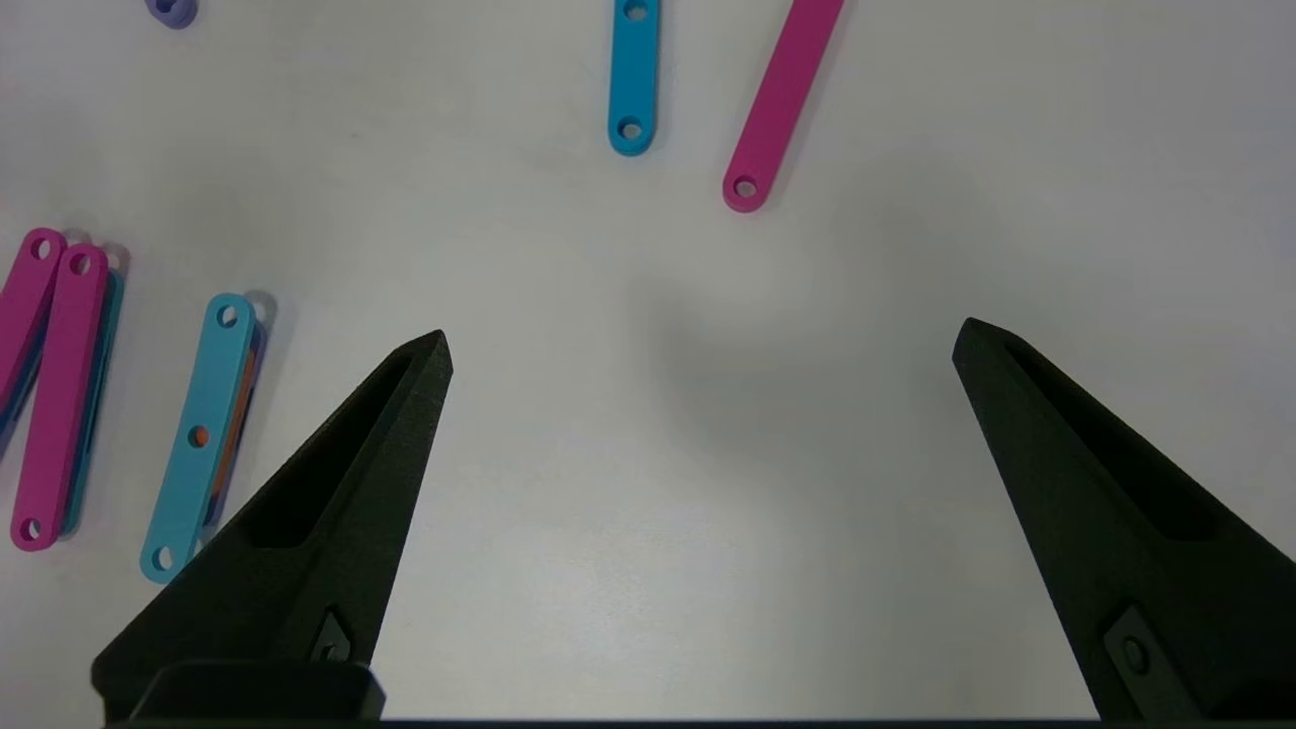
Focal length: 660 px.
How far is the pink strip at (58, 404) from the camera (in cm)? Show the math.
Actual size: about 12.8 cm
Edge pixels: (32, 550), (88, 244)
Apparent size = sqrt((88 - 32)^2 + (550 - 244)^2) = 311 px
Distance = focal length * actual size / apparent size = 660 * 12.8 / 311 = 27.2 cm
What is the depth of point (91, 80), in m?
0.298
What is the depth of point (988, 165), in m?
0.249
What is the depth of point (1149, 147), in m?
0.243
